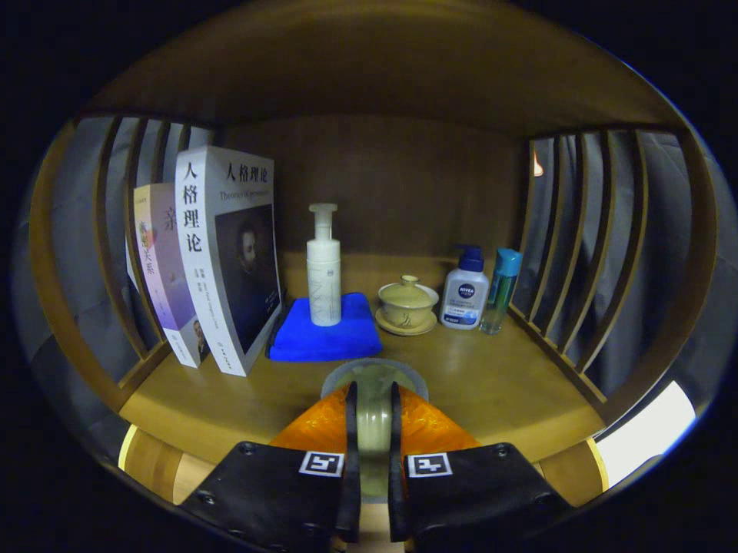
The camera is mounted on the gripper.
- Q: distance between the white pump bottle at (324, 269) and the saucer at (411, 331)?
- About 145 mm, straight-line.
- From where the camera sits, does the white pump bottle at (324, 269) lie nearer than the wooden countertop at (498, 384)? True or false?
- False
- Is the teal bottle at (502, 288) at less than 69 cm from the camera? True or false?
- True
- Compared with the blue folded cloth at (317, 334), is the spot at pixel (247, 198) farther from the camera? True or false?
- False
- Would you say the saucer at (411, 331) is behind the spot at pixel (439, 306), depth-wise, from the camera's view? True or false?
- False
